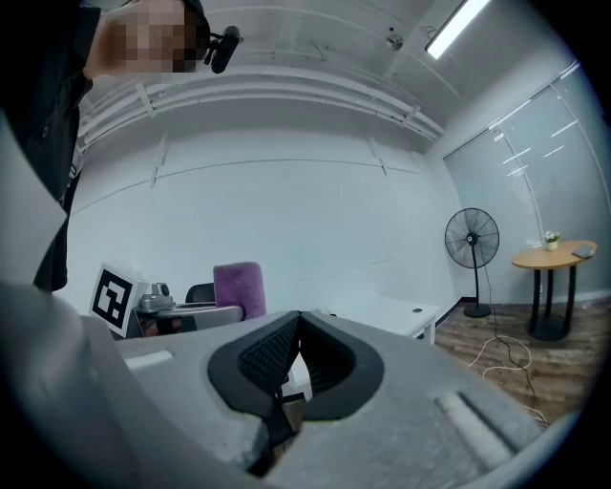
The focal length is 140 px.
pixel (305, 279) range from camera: 1.075 m
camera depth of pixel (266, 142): 1.188 m
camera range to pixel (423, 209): 1.510 m
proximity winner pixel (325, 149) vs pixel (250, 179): pixel (250, 179)
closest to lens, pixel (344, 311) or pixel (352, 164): pixel (344, 311)
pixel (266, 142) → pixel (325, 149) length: 0.584 m
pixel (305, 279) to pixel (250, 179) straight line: 0.924 m
